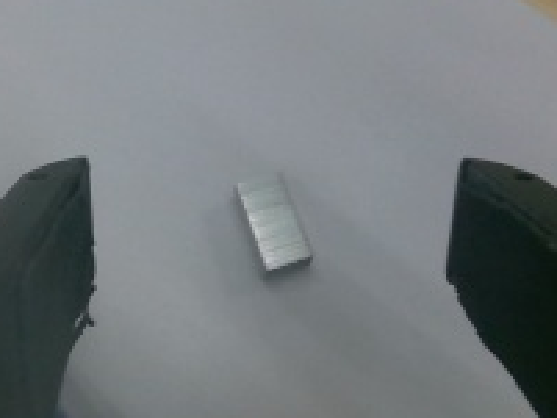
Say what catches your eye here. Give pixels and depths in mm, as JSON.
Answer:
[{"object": "staple strip", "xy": [272, 222], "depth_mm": 150}]

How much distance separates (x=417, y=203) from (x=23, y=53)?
0.121 metres

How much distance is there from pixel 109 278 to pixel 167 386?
30 mm

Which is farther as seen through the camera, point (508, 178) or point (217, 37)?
point (217, 37)

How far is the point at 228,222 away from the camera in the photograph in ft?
0.513

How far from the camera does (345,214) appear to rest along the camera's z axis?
16.0cm

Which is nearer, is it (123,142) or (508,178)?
(508,178)

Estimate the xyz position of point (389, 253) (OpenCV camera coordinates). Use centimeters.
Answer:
(2.7, 1.1, 15.7)

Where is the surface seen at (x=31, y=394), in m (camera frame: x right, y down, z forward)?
(-0.029, 0.021, 0.069)

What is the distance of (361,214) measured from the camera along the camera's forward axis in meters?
0.160

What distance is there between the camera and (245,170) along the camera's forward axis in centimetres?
16.2

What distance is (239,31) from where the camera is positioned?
0.179 meters

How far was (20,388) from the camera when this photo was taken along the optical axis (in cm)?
6.8

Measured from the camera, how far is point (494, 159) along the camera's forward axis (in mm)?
169

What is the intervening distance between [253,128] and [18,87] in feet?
0.229

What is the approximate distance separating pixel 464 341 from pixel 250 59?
95 millimetres

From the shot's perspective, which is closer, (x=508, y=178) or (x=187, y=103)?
(x=508, y=178)

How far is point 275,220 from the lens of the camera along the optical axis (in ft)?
0.494
